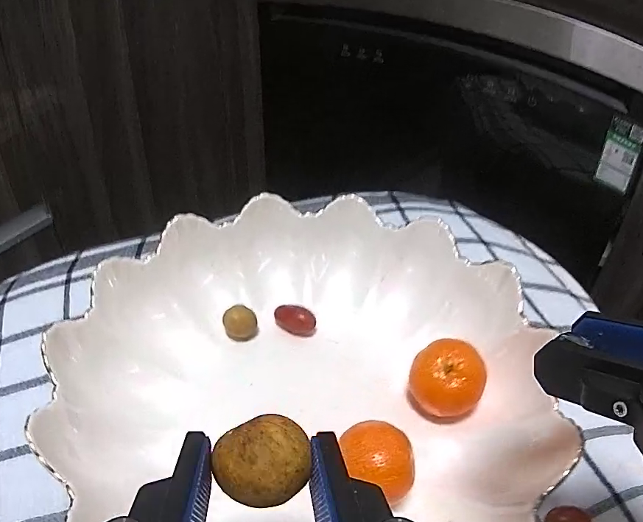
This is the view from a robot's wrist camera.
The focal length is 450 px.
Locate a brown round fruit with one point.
(x=262, y=468)

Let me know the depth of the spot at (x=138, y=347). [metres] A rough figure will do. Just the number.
0.26

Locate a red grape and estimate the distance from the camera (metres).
(x=294, y=318), 0.30 m

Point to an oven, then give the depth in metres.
(x=449, y=123), 0.57 m

